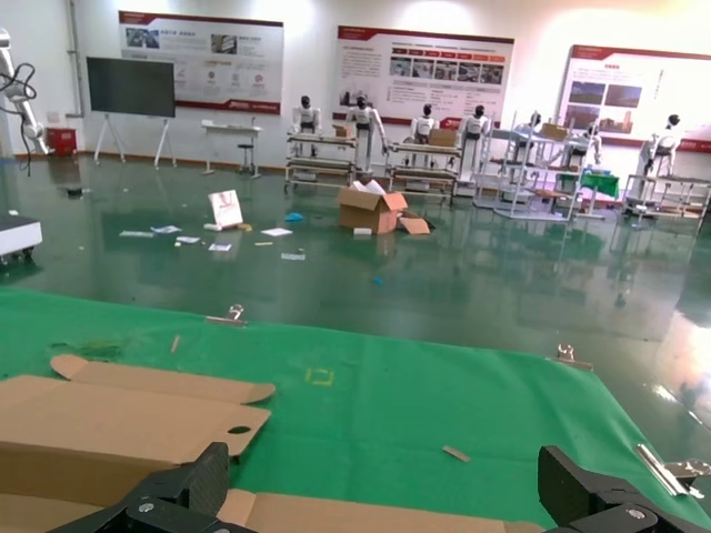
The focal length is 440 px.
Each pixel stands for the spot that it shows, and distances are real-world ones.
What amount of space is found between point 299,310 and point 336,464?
1950 millimetres

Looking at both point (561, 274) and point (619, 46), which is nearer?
point (561, 274)

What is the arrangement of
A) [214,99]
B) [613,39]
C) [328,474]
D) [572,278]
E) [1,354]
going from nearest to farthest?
[328,474]
[1,354]
[572,278]
[613,39]
[214,99]

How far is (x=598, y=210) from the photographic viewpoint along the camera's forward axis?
4762 millimetres

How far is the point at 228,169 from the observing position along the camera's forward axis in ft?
17.870

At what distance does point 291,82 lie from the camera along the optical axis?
4776 mm

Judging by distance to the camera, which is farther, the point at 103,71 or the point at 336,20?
the point at 103,71

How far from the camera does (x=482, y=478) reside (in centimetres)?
46.7

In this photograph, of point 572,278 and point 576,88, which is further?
point 576,88

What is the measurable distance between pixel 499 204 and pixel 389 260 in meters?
2.047

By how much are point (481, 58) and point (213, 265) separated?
11.042 feet

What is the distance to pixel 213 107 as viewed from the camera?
507.0 centimetres

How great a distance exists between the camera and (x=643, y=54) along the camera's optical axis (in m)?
4.046

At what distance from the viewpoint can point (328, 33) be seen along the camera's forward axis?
455.3 cm

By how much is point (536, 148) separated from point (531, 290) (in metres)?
2.172

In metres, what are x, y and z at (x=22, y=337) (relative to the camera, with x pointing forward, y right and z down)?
(0.661, -0.515, 0.104)

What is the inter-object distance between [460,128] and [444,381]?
428.1 centimetres

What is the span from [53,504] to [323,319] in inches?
75.72

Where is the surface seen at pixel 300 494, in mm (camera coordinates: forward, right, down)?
(426, -57, 222)

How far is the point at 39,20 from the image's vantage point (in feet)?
16.902

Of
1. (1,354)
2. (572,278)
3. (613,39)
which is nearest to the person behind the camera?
(1,354)

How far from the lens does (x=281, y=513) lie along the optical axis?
0.399 metres

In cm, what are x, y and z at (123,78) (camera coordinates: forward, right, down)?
(532.4, -289.2, -236.4)
